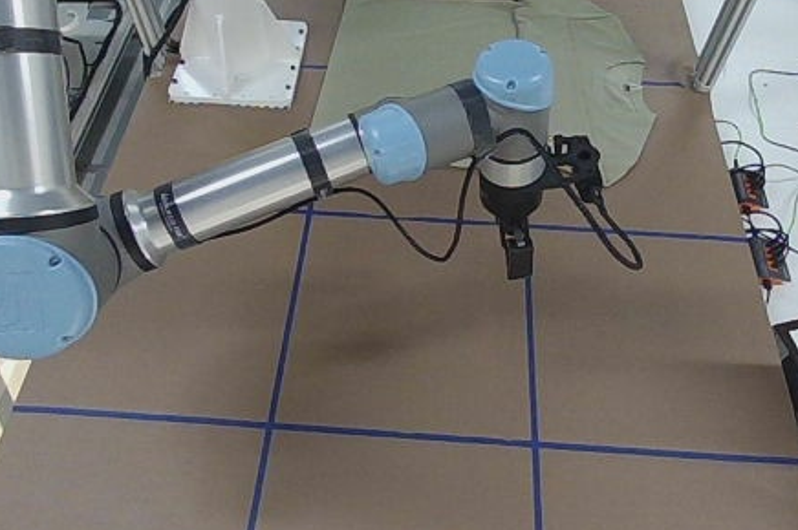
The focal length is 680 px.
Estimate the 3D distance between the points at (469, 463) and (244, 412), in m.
0.348
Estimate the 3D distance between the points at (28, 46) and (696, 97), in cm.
127.6
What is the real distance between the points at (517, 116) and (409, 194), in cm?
63.7
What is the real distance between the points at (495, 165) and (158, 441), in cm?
66.5
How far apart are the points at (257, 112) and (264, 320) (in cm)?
48.9
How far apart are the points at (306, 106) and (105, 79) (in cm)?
147.4
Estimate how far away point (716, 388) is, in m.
1.058
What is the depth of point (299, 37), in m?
1.521
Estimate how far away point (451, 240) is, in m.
1.217
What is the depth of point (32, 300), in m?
0.572
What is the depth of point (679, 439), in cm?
101.1
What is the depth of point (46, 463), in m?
0.988
